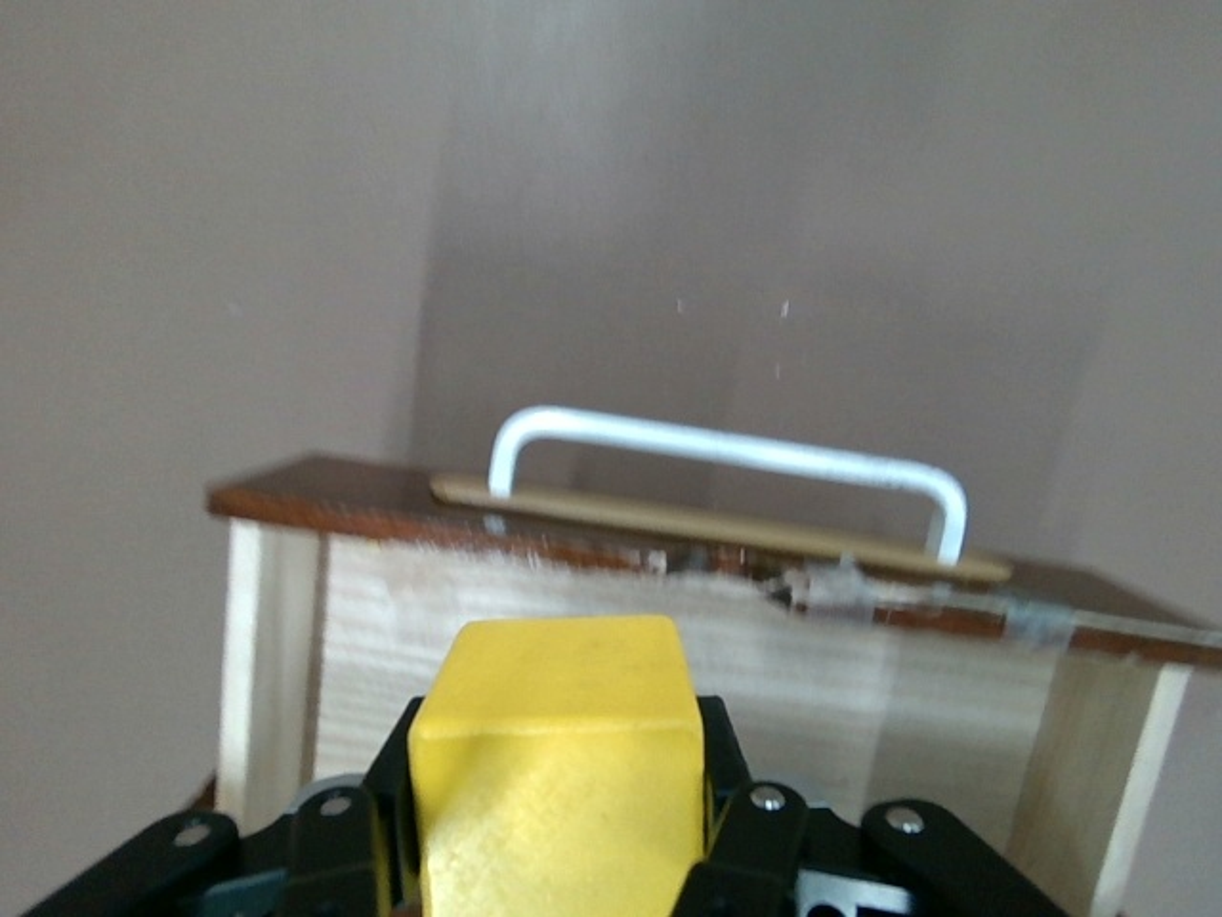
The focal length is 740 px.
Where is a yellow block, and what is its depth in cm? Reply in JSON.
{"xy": [558, 740], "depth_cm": 12.1}
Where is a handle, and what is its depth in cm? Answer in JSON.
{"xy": [545, 421], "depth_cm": 25.1}
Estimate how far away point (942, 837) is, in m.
0.102
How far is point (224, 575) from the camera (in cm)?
42.0
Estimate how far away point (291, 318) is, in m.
0.390
